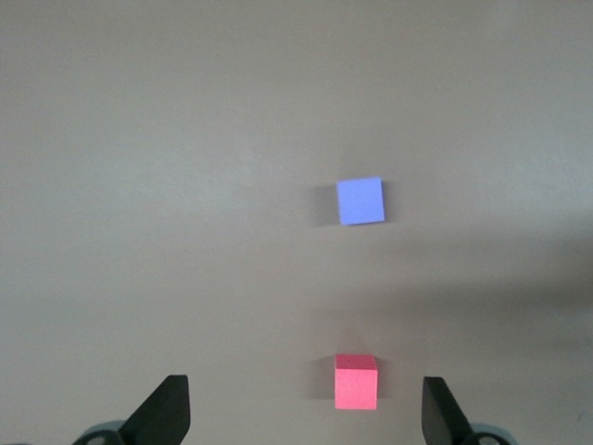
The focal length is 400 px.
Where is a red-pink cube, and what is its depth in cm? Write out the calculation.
Position in the image: (357, 382)
Endpoints: (356, 354), (356, 409)
Apparent span = 409 - 354 = 55 px
True span ~ 8.1 cm
Depth = focal length * true span / apparent span = 400 * 8.1 / 55 = 58.9 cm
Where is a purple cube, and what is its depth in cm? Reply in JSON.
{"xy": [360, 199], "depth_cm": 55.2}
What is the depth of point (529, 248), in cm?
61.9
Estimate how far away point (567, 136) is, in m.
0.60
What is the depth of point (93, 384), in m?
0.64
